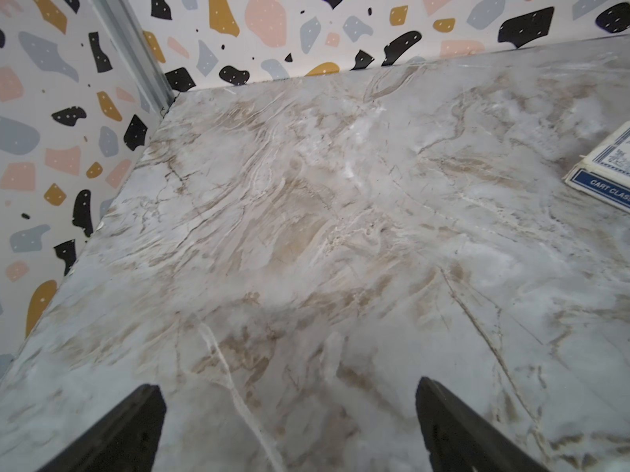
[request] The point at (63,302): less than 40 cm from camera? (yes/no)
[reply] yes
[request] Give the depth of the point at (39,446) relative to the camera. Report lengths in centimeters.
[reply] 15.3
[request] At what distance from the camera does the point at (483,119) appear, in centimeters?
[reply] 28.6
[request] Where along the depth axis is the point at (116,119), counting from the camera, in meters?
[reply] 0.364
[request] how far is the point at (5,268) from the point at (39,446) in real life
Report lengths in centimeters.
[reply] 17.8
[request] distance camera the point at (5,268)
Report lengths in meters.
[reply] 0.233
